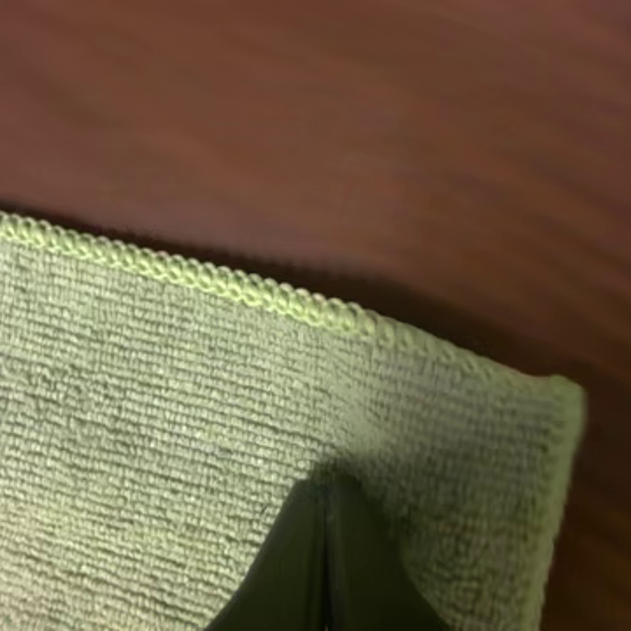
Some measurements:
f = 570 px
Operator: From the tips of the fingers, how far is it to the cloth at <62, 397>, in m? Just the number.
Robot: 0.05
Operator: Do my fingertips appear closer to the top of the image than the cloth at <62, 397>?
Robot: no
